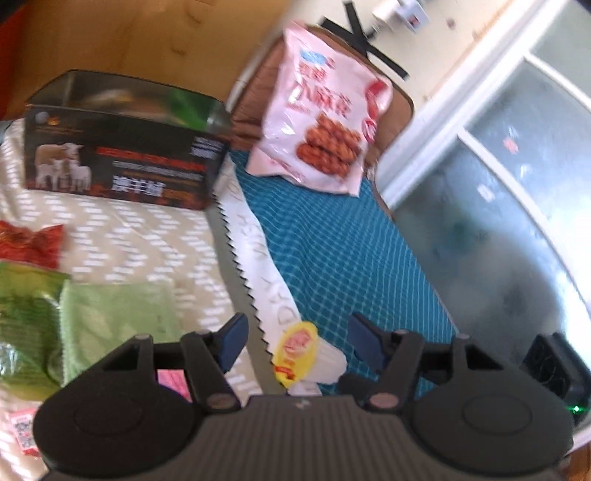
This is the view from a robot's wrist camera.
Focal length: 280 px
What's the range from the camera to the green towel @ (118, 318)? From where the picture was taken, the green towel @ (118, 318) is about 133 mm away.
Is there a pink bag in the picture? Yes, there is.
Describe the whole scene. A black gripper reaches in from the bottom of the view over pale patterned cloth and blue textured fabric, with a small white and yellow item near its fingers. A dark open box with animal pictures on it sits at the upper left, several bags and packets lie at the left, and a pink snack bag rests at the top of the blue fabric. A white-framed panel with greyish panes slants along the right side.
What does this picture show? It shows a black gripper above a cloth-covered area with a printed box, snack packaging and a small white and yellow item.
